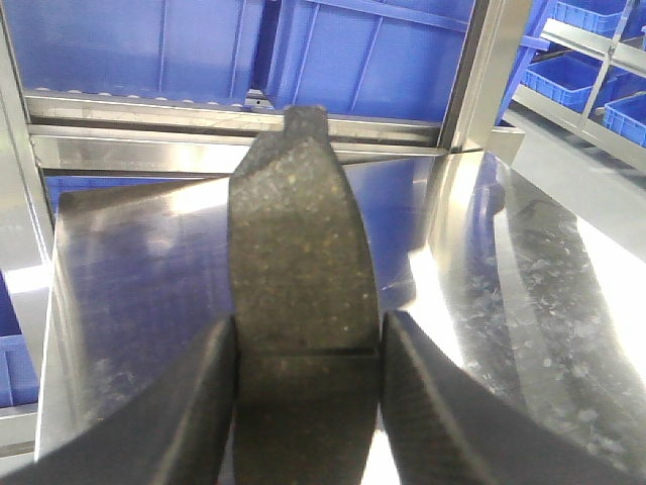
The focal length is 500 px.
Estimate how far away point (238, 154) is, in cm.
63.7
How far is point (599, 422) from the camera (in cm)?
37.3
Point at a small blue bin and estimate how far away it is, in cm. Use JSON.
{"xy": [174, 50], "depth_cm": 66.1}
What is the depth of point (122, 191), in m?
0.582
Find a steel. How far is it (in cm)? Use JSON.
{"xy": [497, 27], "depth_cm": 66.1}
